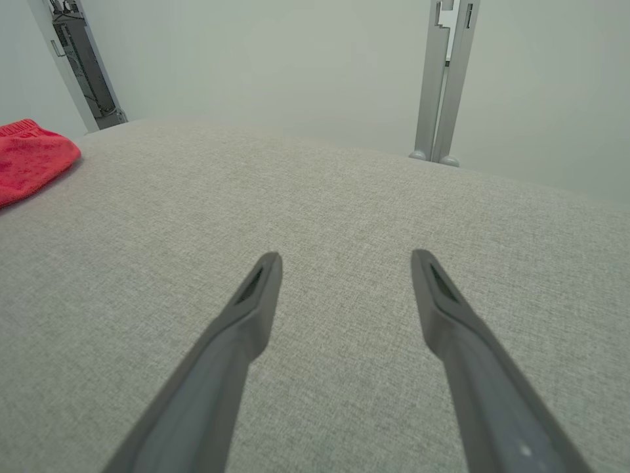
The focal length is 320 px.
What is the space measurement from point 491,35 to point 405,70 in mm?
153

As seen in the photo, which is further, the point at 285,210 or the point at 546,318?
the point at 285,210

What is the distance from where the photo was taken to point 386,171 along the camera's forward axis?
336 millimetres

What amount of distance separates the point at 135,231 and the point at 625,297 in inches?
13.68

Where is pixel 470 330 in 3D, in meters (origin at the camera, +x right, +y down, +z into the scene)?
(0.036, 0.022, 0.073)

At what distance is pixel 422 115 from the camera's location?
2.073 ft

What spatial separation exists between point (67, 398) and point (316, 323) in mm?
132

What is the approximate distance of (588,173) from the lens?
1.751ft

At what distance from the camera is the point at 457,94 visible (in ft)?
1.896

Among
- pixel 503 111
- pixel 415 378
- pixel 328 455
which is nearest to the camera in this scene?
pixel 328 455

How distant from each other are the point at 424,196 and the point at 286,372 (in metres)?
0.195

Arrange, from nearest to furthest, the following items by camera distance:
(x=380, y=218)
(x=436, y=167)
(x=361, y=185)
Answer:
(x=380, y=218) < (x=361, y=185) < (x=436, y=167)

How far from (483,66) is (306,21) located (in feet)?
1.160

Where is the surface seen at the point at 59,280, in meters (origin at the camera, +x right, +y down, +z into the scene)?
(-0.180, 0.031, 0.233)

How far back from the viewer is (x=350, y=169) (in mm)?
338

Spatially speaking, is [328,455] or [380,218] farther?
[380,218]

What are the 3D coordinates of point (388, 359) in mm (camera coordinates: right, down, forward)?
(37, 63, 163)

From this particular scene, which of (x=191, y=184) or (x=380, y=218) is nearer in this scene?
(x=380, y=218)

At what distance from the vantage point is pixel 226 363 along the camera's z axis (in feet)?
0.232

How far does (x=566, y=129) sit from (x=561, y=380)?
1.790 ft

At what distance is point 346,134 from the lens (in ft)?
2.425

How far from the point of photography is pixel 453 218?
0.255m

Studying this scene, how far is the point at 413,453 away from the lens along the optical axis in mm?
131
